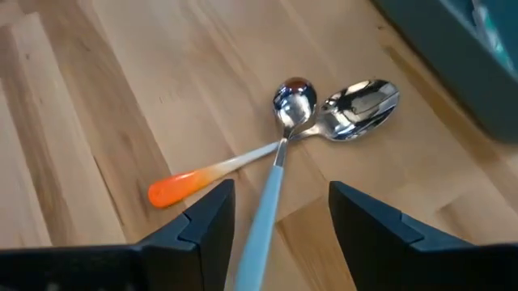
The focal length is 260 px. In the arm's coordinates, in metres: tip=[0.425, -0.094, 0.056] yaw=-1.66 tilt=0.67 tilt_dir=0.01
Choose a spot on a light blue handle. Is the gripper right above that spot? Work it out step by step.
Light blue handle: at (261, 221)
Going straight down, the gripper lands at: (288, 203)
Gap right in the image ≈ -0.017 m
Gap up in the image ≈ -0.011 m
Image right, in the arm's axes = (cos(yaw), sin(yaw)) = (cos(-1.66), sin(-1.66)) = (-0.089, -0.996)
Image up, in the arm's axes = (-sin(yaw), cos(yaw)) = (0.996, -0.089)
Move = gap right · image right + gap up · image up = -0.017 · (-0.089, -0.996) + (-0.011) · (0.996, -0.089) = (-0.009, 0.018) m
New position = tip + move = (0.425, -0.094) + (-0.009, 0.018) = (0.416, -0.076) m
Length of the move = √((-0.009)² + 0.018²) = 0.02012 m
Lined up (within 0.02 m)? 0.02012 ≥ 0.02, so no
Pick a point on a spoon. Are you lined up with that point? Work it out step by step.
Spoon: at (358, 107)
Going straight down, the gripper lands at: (288, 203)
Gap right in the image ≈ 0.045 m
Gap up in the image ≈ 0.056 m
Image right, in the arm's axes = (cos(yaw), sin(yaw)) = (cos(-1.66), sin(-1.66)) = (-0.089, -0.996)
Image up, in the arm's axes = (-sin(yaw), cos(yaw)) = (0.996, -0.089)
Move = gap right · image right + gap up · image up = 0.045 · (-0.089, -0.996) + 0.056 · (0.996, -0.089) = (0.052, -0.050) m
New position = tip + move = (0.425, -0.094) + (0.052, -0.050) = (0.477, -0.144) m
Length of the move = √(0.052² + (-0.050)²) = 0.072 m
Lined up (within 0.02 m)? 0.072 ≥ 0.02, so no
